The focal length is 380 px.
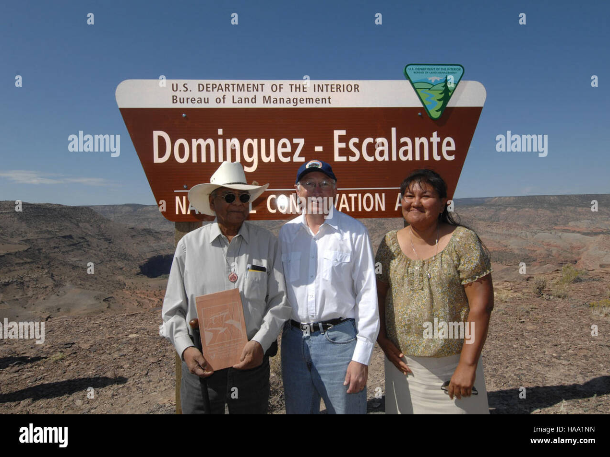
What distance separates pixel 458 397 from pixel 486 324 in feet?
1.45

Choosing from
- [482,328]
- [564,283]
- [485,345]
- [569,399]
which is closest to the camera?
[482,328]

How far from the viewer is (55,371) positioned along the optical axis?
497 cm

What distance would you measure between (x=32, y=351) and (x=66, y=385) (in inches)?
64.8

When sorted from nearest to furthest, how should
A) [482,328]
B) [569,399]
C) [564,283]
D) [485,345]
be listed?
[482,328] < [569,399] < [485,345] < [564,283]

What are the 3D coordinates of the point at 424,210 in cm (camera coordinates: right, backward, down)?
(69, -219, -11)

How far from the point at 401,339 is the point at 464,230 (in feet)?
2.37

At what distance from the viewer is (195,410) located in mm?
2213

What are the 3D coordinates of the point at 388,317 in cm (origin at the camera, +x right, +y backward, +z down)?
(50, -226, 53)

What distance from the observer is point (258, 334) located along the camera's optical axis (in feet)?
7.01

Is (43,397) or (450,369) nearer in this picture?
(450,369)

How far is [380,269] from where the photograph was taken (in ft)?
7.58

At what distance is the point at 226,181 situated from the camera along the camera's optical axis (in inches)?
92.8

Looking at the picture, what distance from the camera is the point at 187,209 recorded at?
287cm

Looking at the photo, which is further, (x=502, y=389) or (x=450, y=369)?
(x=502, y=389)

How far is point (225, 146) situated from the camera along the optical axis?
2896 mm

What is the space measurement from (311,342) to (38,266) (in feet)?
62.0

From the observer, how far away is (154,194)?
2.86 metres

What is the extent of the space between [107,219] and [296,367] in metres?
33.1

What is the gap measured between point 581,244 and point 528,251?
362cm

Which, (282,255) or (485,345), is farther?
(485,345)

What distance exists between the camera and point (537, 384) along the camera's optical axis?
406 cm

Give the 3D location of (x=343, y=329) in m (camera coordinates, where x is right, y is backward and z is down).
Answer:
(0.22, -2.13, 0.57)
